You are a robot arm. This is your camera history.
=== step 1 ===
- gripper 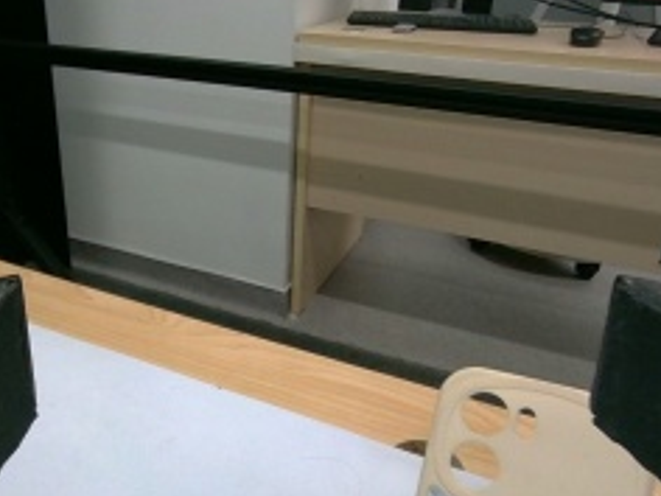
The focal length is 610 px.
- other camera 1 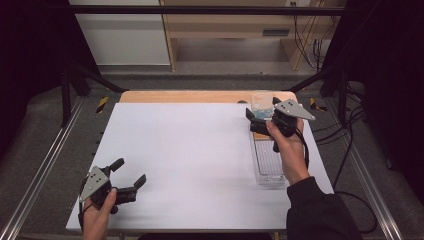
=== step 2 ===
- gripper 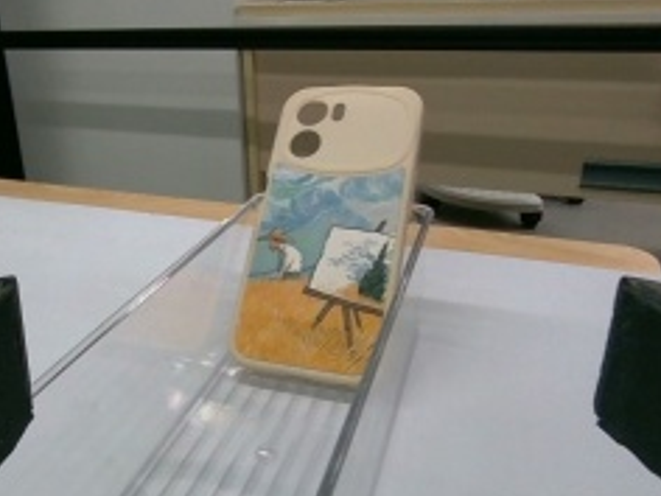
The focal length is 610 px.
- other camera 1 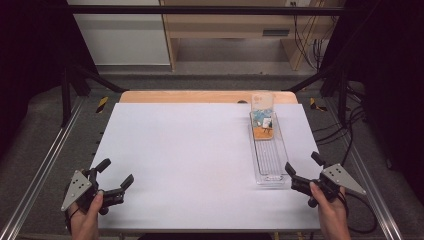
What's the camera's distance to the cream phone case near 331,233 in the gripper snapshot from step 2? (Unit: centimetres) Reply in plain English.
The estimated depth of the cream phone case near 331,233 in the gripper snapshot from step 2 from the camera is 32 centimetres.
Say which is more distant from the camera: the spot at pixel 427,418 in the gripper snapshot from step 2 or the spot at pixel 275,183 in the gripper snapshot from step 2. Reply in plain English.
Looking at the spot at pixel 427,418 in the gripper snapshot from step 2 and the spot at pixel 275,183 in the gripper snapshot from step 2, the one further back is the spot at pixel 275,183 in the gripper snapshot from step 2.
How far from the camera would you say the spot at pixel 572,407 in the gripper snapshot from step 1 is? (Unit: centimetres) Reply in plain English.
The camera's distance to the spot at pixel 572,407 in the gripper snapshot from step 1 comes out to 25 centimetres.
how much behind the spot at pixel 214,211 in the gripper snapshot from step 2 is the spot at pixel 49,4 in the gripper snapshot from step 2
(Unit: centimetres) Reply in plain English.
Relative to the spot at pixel 214,211 in the gripper snapshot from step 2, the spot at pixel 49,4 in the gripper snapshot from step 2 is further back by 100 centimetres.
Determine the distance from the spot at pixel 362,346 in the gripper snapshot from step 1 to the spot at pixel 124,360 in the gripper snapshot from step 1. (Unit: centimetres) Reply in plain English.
The spot at pixel 362,346 in the gripper snapshot from step 1 and the spot at pixel 124,360 in the gripper snapshot from step 1 sit about 119 centimetres from each other.
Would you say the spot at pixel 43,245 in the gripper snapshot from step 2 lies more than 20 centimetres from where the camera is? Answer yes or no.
yes
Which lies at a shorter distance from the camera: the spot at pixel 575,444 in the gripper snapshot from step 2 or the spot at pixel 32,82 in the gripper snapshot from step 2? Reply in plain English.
The nearer to the camera, of the spot at pixel 575,444 in the gripper snapshot from step 2 and the spot at pixel 32,82 in the gripper snapshot from step 2, is the spot at pixel 575,444 in the gripper snapshot from step 2.
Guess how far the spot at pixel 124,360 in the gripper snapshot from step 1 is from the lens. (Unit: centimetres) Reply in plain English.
The range from the camera to the spot at pixel 124,360 in the gripper snapshot from step 1 is 45 centimetres.
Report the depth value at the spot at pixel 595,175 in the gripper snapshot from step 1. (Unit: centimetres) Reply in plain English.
The spot at pixel 595,175 in the gripper snapshot from step 1 sits 131 centimetres from the camera.
